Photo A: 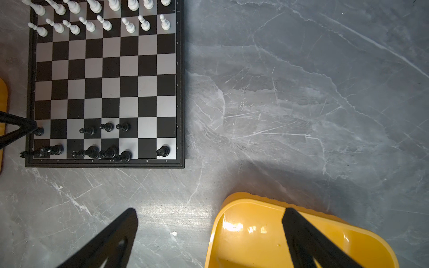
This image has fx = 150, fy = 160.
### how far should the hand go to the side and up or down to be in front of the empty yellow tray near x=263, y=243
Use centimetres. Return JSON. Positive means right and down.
{"right_cm": 9.8, "down_cm": 20.0}

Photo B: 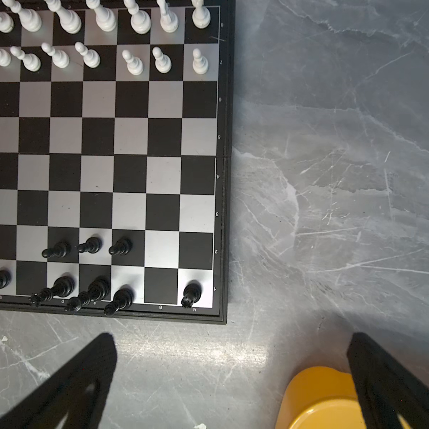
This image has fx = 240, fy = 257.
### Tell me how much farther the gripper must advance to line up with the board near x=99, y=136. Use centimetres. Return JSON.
{"value_cm": 19.6}

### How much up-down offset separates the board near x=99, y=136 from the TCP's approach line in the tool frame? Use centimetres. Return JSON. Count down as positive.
{"down_cm": -3.6}

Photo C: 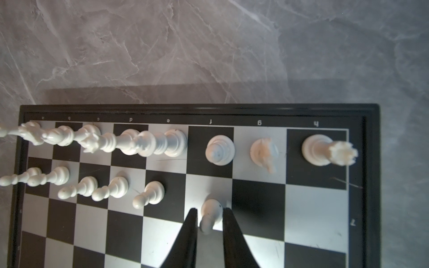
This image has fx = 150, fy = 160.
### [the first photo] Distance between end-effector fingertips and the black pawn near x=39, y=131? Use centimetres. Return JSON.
{"value_cm": 38.4}

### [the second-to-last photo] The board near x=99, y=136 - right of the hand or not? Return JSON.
{"value": false}

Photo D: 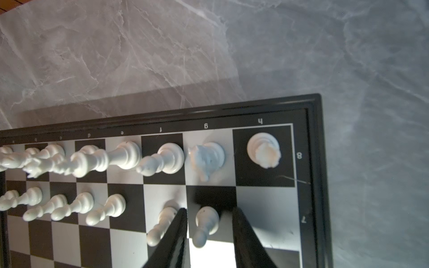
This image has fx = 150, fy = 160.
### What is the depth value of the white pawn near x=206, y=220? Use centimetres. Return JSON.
{"value_cm": 9.4}

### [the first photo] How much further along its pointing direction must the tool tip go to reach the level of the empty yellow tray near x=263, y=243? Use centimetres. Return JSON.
{"value_cm": 8.9}

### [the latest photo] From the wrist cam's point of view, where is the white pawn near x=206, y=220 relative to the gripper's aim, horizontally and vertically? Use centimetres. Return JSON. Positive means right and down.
{"right_cm": -0.1, "down_cm": 0.3}

